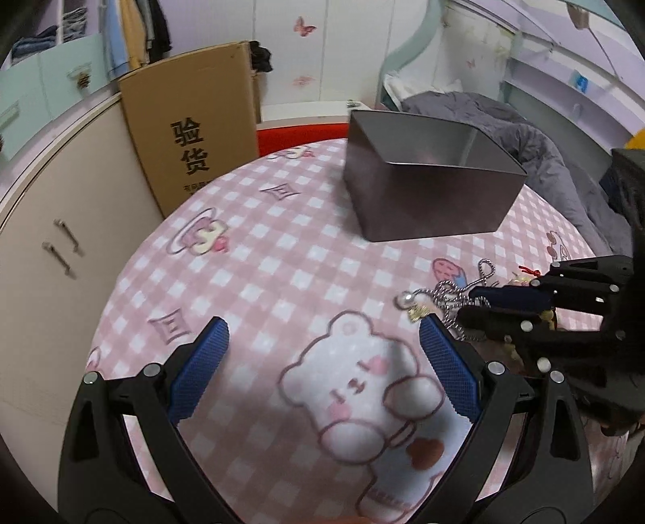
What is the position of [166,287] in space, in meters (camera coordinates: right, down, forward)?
(-0.111, 0.027, 0.149)

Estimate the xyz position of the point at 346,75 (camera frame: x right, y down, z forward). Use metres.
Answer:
(0.131, -1.055, 1.250)

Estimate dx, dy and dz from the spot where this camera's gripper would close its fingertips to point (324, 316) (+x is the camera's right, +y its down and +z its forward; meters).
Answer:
(0.000, 0.005, 0.015)

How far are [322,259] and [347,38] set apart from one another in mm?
1519

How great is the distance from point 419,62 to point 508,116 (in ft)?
2.189

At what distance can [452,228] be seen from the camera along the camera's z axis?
18.7 centimetres

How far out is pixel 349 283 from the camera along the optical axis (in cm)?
16.1

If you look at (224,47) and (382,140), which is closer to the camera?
(382,140)

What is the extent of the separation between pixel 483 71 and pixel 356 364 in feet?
7.118

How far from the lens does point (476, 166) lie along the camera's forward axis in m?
0.219

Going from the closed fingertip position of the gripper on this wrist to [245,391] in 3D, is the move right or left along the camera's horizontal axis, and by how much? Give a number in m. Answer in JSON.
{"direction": "left", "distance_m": 0.042}

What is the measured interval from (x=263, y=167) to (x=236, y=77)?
597 mm

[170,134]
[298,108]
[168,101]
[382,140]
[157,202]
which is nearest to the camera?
[382,140]

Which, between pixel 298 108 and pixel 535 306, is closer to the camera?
pixel 535 306

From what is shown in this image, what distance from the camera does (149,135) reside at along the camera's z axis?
63.3cm

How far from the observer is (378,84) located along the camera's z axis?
4.341 feet

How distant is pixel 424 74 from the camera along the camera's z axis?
1274 mm

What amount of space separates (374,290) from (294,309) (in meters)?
0.053

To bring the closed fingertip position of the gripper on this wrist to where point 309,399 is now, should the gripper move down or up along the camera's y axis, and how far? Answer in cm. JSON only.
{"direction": "down", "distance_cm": 4.4}

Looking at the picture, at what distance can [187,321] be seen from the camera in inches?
5.33

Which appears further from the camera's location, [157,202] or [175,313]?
[157,202]

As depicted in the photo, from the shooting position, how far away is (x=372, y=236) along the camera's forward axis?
18.1 centimetres

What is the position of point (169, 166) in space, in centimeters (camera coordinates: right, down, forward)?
(-56.8, -30.1, 75.1)

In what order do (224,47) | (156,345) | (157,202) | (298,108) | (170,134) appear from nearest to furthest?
(156,345) → (224,47) → (170,134) → (157,202) → (298,108)

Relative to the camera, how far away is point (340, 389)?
117mm

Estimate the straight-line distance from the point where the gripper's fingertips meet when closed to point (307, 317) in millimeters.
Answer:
18

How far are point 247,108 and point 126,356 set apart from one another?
79.1 centimetres
